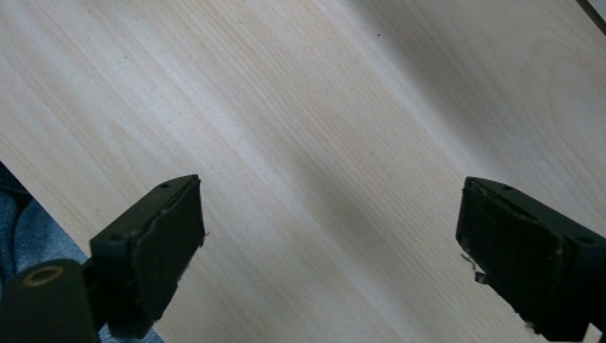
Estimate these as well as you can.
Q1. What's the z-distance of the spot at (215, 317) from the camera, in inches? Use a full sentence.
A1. The spot at (215, 317) appears at a camera distance of 6.9 inches.

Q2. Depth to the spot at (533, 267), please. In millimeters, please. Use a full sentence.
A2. From the lens, the spot at (533, 267) is about 68 millimeters away.

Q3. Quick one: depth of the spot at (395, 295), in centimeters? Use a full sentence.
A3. The spot at (395, 295) lies at roughly 16.7 centimeters from the camera.

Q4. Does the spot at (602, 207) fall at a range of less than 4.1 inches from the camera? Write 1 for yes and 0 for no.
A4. 0

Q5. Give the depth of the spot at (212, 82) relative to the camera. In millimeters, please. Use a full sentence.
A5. The spot at (212, 82) appears at a camera distance of 163 millimeters.

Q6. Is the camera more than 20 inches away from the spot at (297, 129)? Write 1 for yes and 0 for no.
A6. 0

